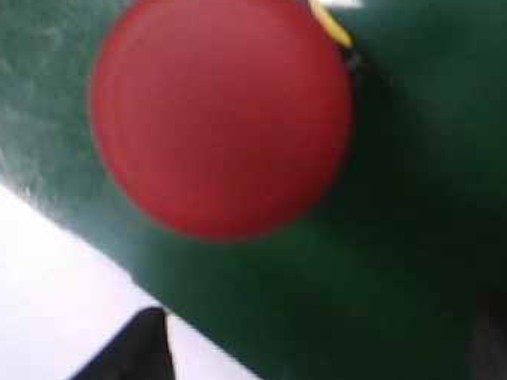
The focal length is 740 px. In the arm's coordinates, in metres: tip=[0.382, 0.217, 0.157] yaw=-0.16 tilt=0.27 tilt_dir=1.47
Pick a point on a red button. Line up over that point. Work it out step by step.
Red button: at (221, 85)
Where the gripper would land: (335, 258)
Gap right in the image ≈ -0.014 m
Gap up in the image ≈ 0.043 m
Image right, in the arm's axes = (cos(yaw), sin(yaw)) = (cos(-0.16), sin(-0.16)) = (0.987, -0.159)
Image up, in the arm's axes = (-sin(yaw), cos(yaw)) = (0.159, 0.987)
Move = gap right · image right + gap up · image up = -0.014 · (0.987, -0.159) + 0.043 · (0.159, 0.987) = (-0.007, 0.045) m
Target = tip + move = (0.382, 0.217) + (-0.007, 0.045) = (0.375, 0.262) m
Length of the move = √((-0.007)² + 0.045²) = 0.046 m
Lined up to begin with (within 0.02 m)? 0.046 ≥ 0.02, so no
